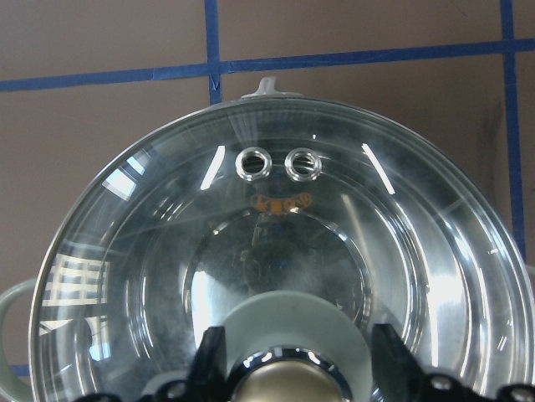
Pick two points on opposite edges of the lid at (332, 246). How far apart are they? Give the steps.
True size ~ 21.2 cm
Opposite edges: (49, 250), (512, 244)
Size in the image = sqrt((512 - 49)**2 + (250 - 244)**2) = 463 px
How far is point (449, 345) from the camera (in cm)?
21.2
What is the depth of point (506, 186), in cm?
31.6
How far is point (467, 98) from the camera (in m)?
0.31
